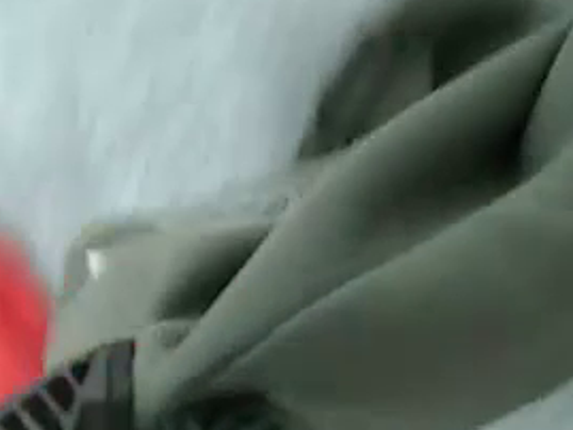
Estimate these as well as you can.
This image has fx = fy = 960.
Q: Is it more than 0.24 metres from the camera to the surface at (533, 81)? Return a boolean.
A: false
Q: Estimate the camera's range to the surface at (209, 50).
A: about 0.327 metres
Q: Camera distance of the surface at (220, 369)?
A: about 0.124 metres
